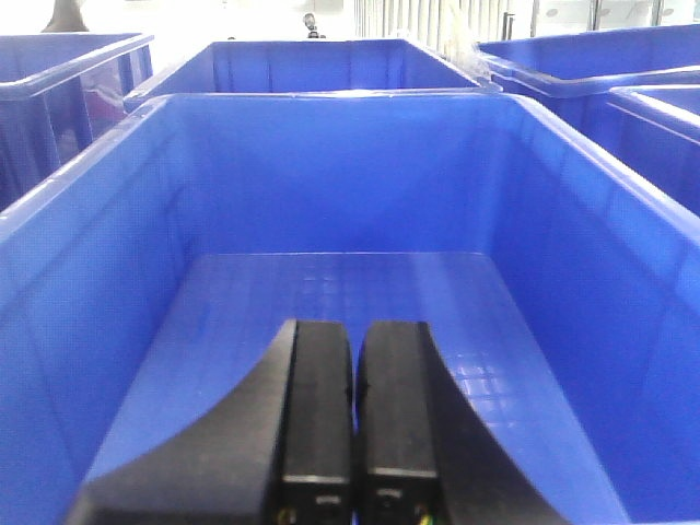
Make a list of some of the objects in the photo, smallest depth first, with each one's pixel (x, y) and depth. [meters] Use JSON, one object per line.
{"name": "blue plastic bin", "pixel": [149, 273], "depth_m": 0.406}
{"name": "blue plastic bin", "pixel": [654, 130], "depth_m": 0.466}
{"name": "blue plastic bin", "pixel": [59, 93], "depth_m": 0.632}
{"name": "blue plastic bin", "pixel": [311, 65], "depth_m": 0.885}
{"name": "blue plastic bin", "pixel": [571, 76], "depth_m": 0.895}

